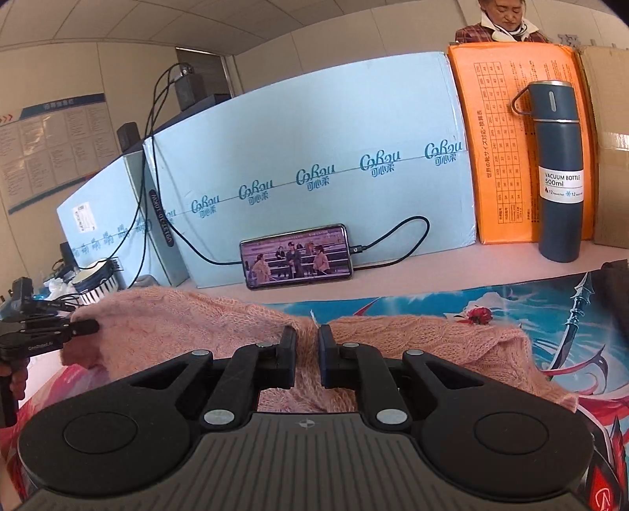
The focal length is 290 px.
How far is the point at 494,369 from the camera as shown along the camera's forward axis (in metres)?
0.162

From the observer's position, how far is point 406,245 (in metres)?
0.389

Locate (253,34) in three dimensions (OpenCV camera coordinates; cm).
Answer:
(-67.6, -302.2, 299.1)

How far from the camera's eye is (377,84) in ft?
1.018

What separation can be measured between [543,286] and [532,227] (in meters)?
0.125

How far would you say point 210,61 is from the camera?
10.616ft

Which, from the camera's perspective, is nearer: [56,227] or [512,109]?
[512,109]

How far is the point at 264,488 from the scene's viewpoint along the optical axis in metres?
0.037

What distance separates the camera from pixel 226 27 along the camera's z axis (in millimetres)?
2562

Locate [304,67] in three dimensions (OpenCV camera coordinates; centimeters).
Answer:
(0.7, -264.2, 335.7)

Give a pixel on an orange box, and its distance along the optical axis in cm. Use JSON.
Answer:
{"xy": [495, 149], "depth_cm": 30.5}

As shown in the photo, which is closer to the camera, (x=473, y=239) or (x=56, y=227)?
(x=473, y=239)

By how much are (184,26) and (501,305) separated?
139.71 inches

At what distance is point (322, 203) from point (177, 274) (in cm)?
33.0

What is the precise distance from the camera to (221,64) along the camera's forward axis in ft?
11.324

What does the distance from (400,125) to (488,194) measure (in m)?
0.152

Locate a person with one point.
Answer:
(504, 19)

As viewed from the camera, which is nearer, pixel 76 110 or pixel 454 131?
pixel 454 131

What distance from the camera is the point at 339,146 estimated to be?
1.157 ft

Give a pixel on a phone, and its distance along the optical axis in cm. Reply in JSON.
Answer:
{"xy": [297, 258], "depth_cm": 40.6}
